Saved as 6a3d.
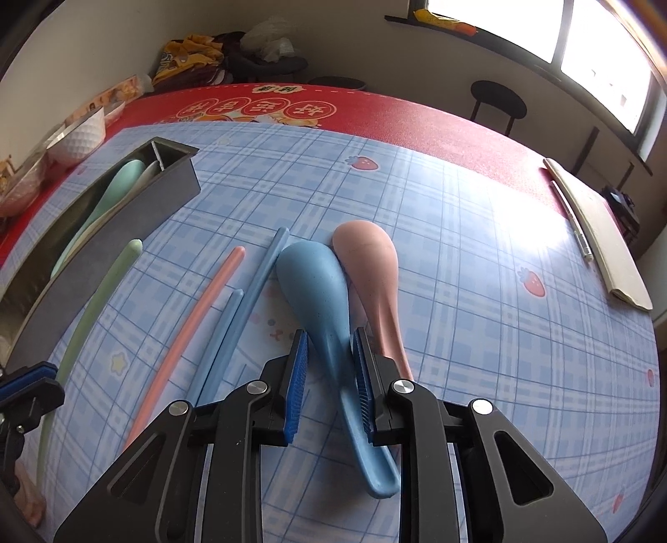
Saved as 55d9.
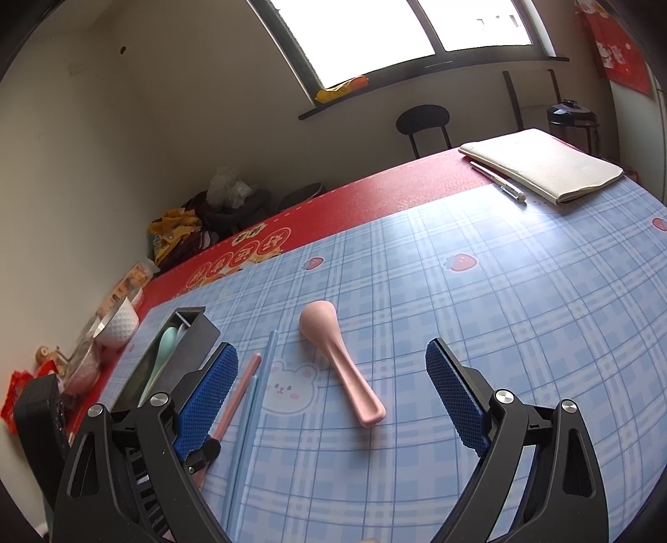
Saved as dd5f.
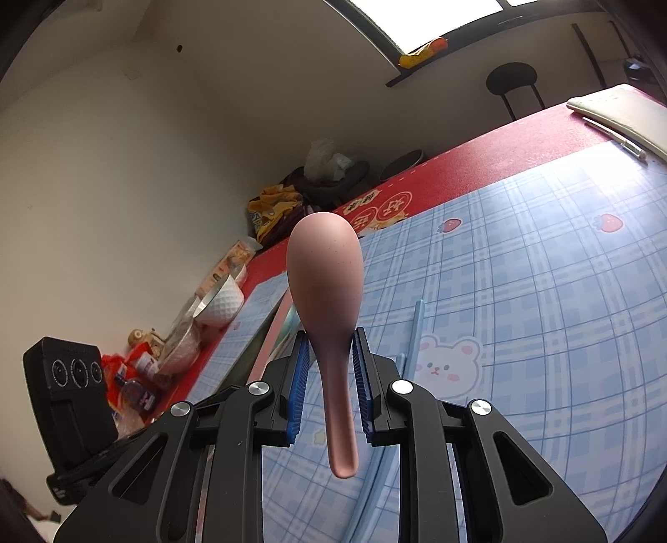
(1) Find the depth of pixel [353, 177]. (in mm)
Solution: ~1058 mm.
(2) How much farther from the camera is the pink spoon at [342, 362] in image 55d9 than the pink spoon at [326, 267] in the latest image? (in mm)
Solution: 72 mm.
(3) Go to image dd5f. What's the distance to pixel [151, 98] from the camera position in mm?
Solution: ~843 mm.
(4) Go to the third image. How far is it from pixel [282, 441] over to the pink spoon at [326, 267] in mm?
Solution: ~71 mm.
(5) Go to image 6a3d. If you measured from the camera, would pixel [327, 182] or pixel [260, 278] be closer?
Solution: Pixel [260, 278].
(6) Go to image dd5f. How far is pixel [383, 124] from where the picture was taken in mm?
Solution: ~1025 mm.
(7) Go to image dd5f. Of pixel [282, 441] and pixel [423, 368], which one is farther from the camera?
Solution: Pixel [423, 368].
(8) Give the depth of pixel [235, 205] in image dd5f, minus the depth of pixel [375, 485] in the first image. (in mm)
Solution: 1035 mm.
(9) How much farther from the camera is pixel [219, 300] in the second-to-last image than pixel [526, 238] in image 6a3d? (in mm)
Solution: 197 mm.
